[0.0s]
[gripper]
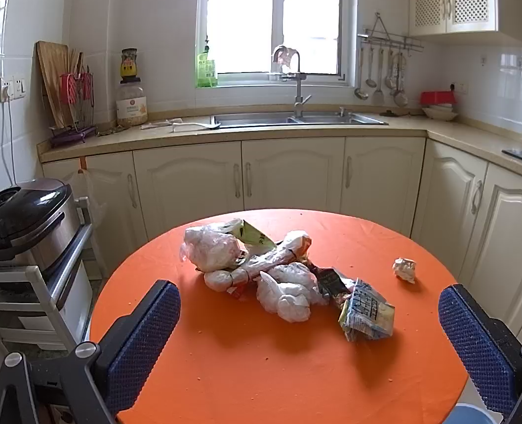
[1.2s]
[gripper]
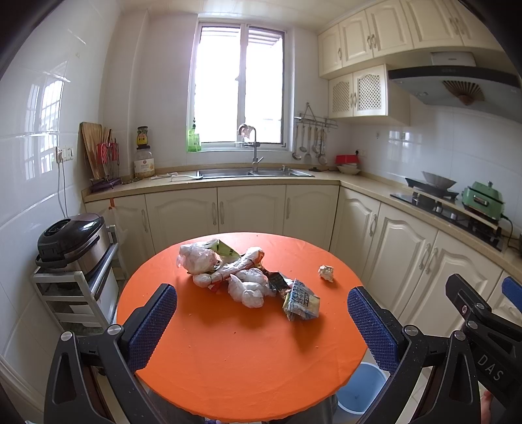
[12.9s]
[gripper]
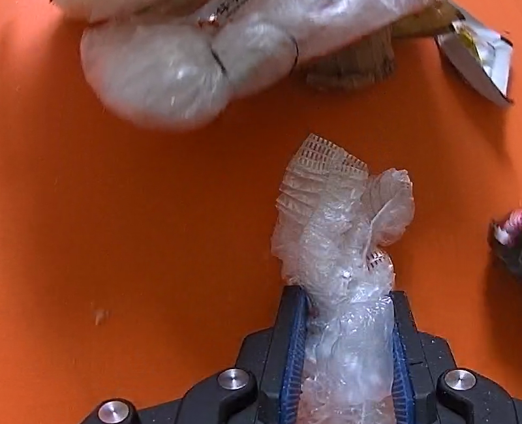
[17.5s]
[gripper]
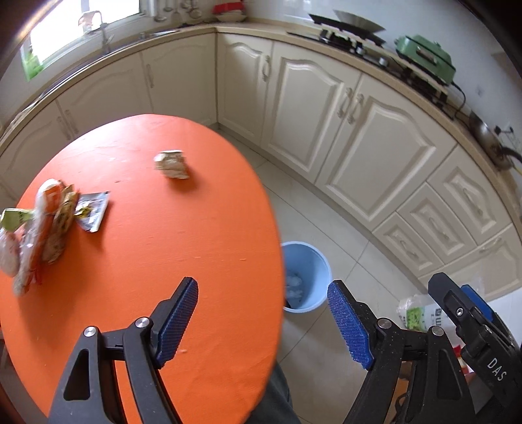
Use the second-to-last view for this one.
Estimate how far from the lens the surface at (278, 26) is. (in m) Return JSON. {"estimate_m": 0.110}
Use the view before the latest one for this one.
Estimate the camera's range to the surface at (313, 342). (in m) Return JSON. {"estimate_m": 0.110}
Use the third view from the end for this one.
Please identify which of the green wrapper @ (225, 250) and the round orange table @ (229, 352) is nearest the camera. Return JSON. {"estimate": "round orange table"}
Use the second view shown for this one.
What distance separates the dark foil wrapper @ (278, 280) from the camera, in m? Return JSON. {"estimate_m": 0.408}
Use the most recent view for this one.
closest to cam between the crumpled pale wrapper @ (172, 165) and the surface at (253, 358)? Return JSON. {"estimate": "surface at (253, 358)"}
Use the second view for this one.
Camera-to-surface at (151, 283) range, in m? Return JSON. {"estimate_m": 0.408}
